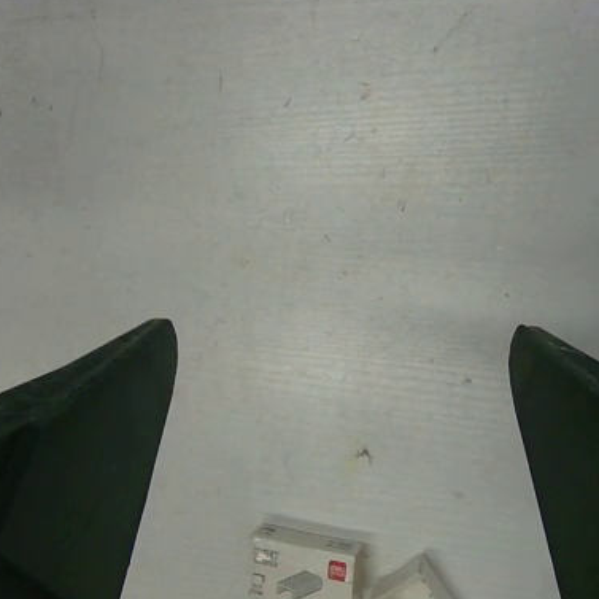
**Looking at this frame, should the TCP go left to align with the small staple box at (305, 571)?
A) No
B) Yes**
B) Yes

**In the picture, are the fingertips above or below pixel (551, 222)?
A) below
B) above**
A) below

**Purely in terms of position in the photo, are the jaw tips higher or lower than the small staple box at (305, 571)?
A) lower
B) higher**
B) higher

